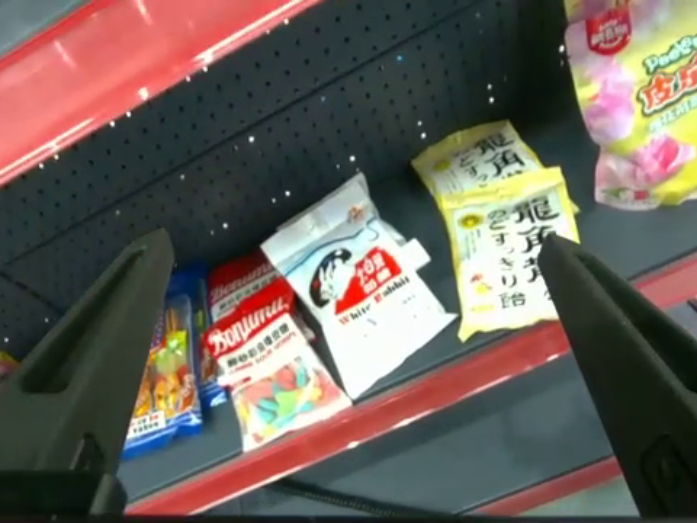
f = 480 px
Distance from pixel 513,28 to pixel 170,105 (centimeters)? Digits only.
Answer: 39.8
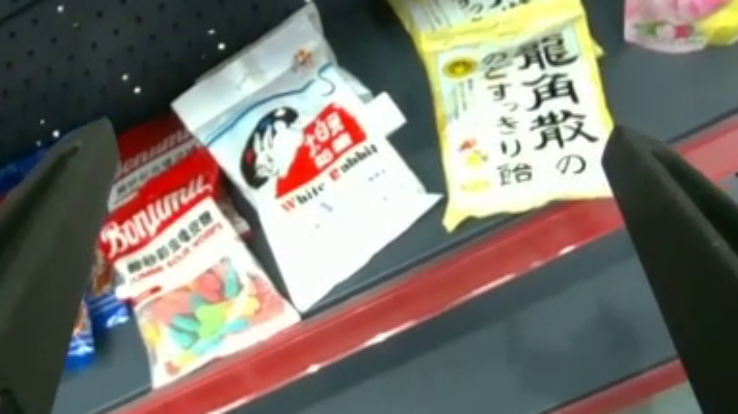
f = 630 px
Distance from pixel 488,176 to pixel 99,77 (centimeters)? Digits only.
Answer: 37.4
